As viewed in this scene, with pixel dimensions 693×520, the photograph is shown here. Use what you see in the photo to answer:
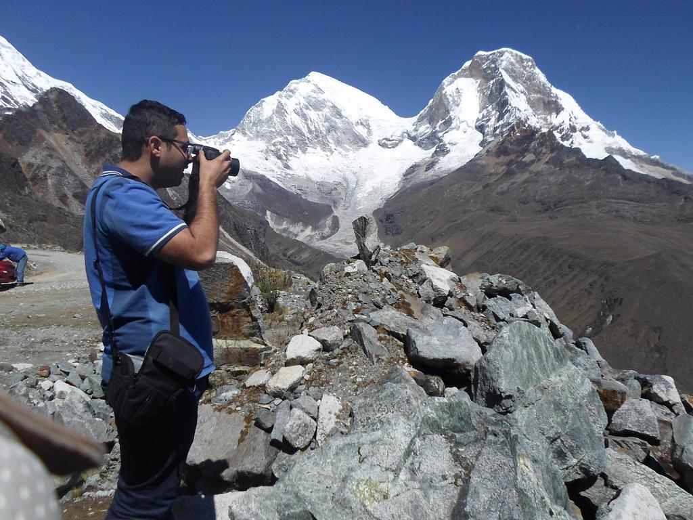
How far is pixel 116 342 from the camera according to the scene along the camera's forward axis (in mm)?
1686

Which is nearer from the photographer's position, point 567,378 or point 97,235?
point 97,235

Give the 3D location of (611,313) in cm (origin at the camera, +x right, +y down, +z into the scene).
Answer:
(2918, 593, 4603)

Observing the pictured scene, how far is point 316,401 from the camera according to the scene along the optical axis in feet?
11.7

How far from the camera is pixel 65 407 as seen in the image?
3.38 metres

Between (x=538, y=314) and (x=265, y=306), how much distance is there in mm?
4176

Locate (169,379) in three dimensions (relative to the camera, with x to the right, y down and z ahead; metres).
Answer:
(-0.70, 0.47, 1.65)

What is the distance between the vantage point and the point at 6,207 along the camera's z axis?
24.6 meters

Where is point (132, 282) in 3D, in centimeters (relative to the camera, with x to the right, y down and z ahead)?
(-86, 9, 167)

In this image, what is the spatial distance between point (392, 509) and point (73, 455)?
2.09m

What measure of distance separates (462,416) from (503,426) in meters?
0.28

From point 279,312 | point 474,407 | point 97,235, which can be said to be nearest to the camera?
point 97,235

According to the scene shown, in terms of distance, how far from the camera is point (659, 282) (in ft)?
151

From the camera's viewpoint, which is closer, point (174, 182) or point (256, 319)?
point (174, 182)

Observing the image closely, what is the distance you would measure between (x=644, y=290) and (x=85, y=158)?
209 feet

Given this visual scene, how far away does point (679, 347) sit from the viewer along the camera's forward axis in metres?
38.9

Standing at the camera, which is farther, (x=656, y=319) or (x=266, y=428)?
(x=656, y=319)

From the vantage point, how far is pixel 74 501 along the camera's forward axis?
2834mm

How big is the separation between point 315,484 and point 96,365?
3.05 m

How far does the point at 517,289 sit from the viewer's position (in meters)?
7.38

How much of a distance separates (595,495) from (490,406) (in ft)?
3.08

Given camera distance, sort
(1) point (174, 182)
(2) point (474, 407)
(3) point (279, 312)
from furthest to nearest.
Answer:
(3) point (279, 312)
(2) point (474, 407)
(1) point (174, 182)

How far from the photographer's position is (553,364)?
156 inches
